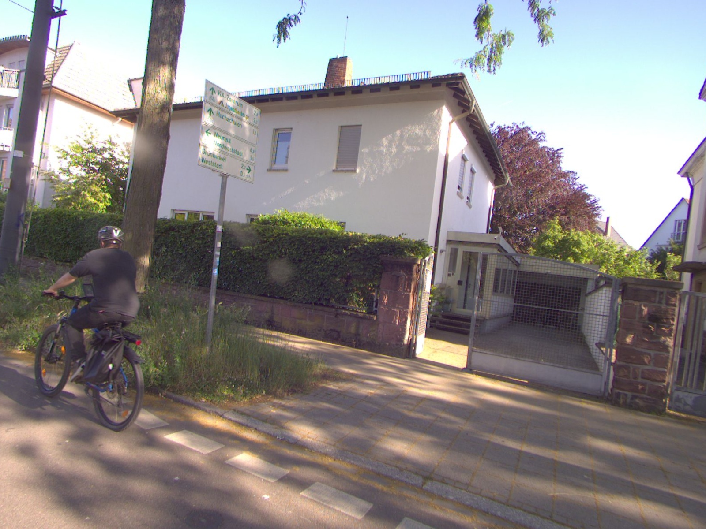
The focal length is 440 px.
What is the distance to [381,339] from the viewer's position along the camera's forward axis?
26.6 feet

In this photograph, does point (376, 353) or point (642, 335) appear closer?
point (642, 335)

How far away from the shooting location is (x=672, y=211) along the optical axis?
52399mm

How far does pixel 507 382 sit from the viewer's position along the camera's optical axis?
7.20 metres

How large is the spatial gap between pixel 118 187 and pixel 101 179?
48.1 inches

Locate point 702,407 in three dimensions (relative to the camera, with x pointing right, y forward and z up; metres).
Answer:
(4.83, 6.24, -1.91)

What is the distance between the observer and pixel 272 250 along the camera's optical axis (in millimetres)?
9210

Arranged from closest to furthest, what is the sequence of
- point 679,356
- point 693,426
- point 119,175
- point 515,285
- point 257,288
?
1. point 693,426
2. point 679,356
3. point 257,288
4. point 119,175
5. point 515,285

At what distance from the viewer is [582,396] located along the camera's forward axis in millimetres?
6850

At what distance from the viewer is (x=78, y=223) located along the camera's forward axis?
1231 centimetres

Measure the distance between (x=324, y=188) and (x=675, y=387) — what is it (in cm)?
1082

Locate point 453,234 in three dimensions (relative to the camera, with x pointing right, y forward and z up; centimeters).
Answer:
(336, 1482, 97)

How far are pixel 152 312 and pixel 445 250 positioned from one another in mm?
11977

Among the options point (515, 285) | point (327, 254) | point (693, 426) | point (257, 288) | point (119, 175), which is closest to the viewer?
point (693, 426)

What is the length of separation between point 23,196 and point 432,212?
33.0 ft

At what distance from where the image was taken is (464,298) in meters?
16.4

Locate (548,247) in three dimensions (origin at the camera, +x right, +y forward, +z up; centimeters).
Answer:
(1347, 3091, 113)

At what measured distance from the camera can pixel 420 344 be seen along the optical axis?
8587 millimetres

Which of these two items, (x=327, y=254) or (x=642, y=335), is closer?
(x=642, y=335)

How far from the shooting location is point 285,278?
9117 mm

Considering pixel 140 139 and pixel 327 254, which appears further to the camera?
pixel 327 254

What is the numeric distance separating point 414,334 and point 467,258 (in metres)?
9.20

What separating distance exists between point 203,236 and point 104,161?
43.7 feet
